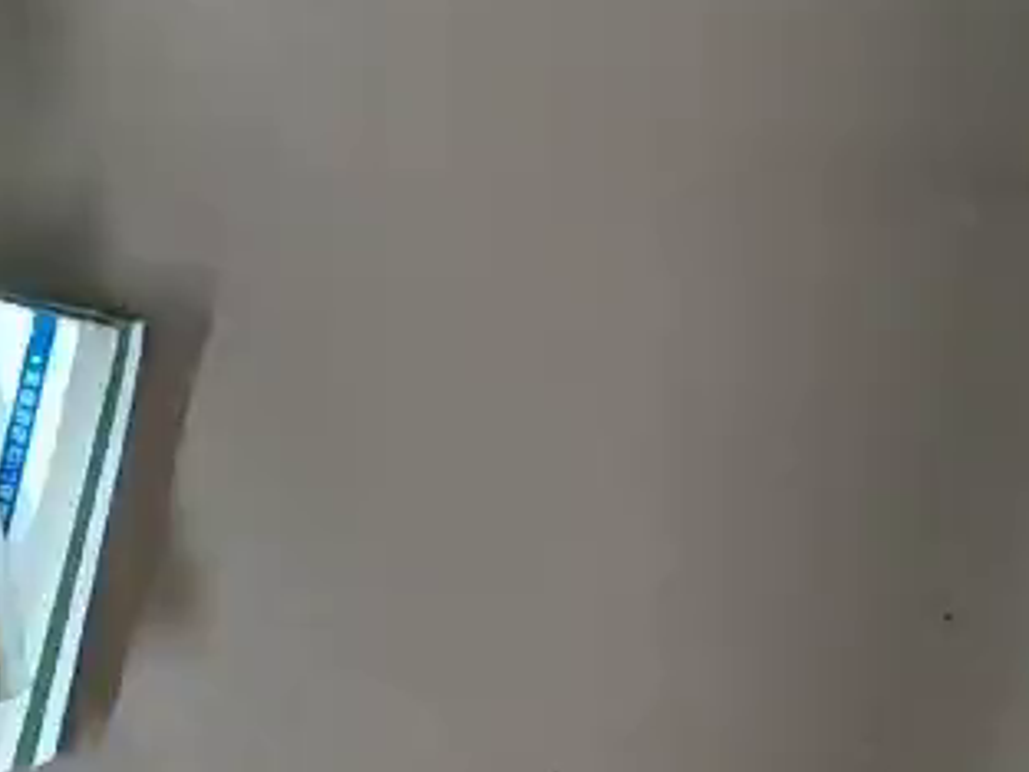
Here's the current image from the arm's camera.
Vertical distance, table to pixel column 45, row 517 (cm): 4.0
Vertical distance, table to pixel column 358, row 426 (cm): 0.0
